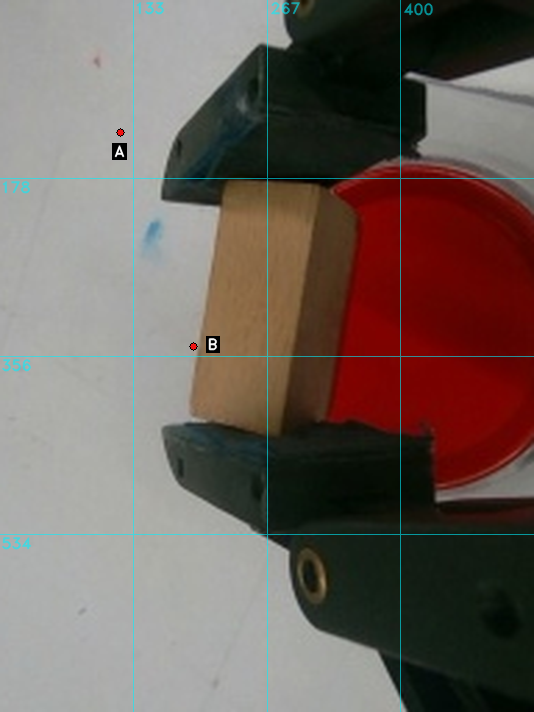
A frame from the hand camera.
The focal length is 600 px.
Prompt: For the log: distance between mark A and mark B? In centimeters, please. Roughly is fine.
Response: 7 cm

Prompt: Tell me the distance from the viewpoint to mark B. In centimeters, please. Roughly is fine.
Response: 18 cm

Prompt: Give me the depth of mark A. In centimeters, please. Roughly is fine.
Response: 18 cm

